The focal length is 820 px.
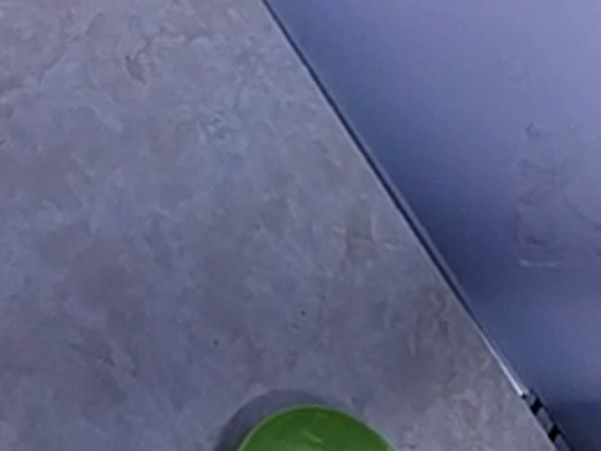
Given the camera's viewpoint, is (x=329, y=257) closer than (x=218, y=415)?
No

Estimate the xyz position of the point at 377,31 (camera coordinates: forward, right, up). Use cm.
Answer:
(72.5, 6.7, 17.6)

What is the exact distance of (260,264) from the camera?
20.89 inches

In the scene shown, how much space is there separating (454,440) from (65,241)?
0.307 meters

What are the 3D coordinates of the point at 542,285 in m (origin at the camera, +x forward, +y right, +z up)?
(0.703, 0.214, -0.053)

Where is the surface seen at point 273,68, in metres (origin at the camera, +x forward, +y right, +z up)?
(0.649, -0.023, 0.125)

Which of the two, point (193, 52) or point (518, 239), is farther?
point (518, 239)

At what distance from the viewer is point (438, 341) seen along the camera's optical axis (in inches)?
24.19

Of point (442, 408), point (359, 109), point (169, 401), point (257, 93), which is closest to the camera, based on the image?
point (169, 401)

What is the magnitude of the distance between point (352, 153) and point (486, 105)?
0.420ft

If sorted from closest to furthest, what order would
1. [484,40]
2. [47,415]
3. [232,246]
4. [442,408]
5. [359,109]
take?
[47,415], [232,246], [442,408], [484,40], [359,109]

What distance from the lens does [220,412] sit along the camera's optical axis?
450mm

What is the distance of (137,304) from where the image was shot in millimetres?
451

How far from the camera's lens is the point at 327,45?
75.9 centimetres

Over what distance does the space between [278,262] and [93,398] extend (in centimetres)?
17.9

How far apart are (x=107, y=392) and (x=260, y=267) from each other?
0.499ft

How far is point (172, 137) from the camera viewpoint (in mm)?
532

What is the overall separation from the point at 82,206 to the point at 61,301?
0.208 ft

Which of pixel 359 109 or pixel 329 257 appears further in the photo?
pixel 359 109

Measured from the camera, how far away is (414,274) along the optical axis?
63.6 cm

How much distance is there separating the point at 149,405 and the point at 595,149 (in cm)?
42.1

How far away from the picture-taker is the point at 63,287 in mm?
425

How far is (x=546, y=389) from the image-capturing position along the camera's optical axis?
28.77 inches
